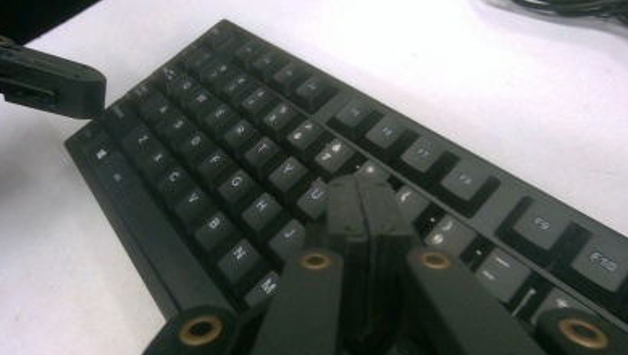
Q1. Length of the straight line joining the spot at [549, 223] and the spot at [42, 154] (meters)? Leave out the unit.
A1. 0.28

Q2. Say the depth of the spot at [549, 223]. Use meters. Leave out the unit.
A2. 0.11

Q3. The spot at [42, 154] and the spot at [10, 252]: which is further from the camera?
A3. spot at [42, 154]

Q4. For the spot at [578, 20] and the spot at [383, 176], whose distance to the camera is larger?
A4. spot at [578, 20]

Q5. how far the spot at [10, 252] from the spot at [401, 281]
Use meters. Leave out the unit.
A5. 0.22

Q6. In terms of distance from the camera, does the spot at [220, 110] exceed the spot at [401, 281]?
A6. Yes.

Q7. What's the 3D distance the spot at [220, 110] to the spot at [578, 20] (meters)? Leave out the unit.
A7. 0.20

